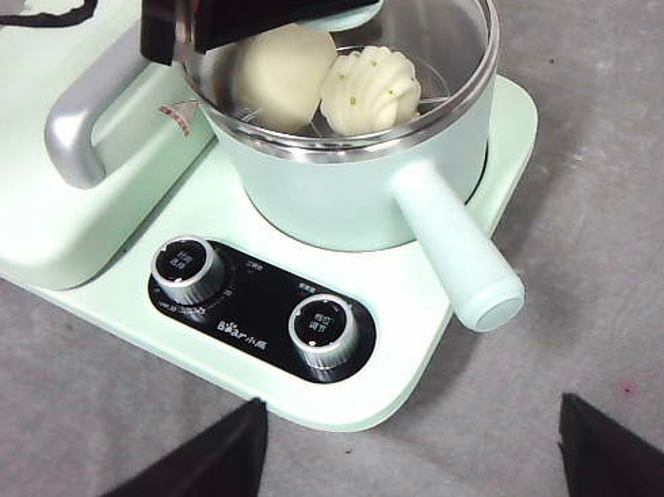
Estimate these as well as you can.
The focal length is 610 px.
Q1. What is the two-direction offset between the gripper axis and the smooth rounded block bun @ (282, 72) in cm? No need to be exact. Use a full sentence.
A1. The gripper is lined up with the smooth rounded block bun @ (282, 72) once it moves 7 centimeters left and 5 centimeters up.

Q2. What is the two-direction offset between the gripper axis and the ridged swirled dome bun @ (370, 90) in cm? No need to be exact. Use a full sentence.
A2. The gripper is lined up with the ridged swirled dome bun @ (370, 90) once it moves 2 centimeters left and 4 centimeters up.

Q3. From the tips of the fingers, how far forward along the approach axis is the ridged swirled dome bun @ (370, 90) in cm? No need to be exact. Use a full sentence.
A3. Only counting the approach direction, the ridged swirled dome bun @ (370, 90) is forward of the fingertip plane by 23 centimeters.

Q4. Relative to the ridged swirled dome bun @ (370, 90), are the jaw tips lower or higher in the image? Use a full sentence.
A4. The jaw tips are lower in the image.

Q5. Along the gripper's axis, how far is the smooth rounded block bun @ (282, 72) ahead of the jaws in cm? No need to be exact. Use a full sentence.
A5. Ignoring sideways offset, the smooth rounded block bun @ (282, 72) is ahead of the fingertips along the gripper's pointing direction by 24 centimeters.

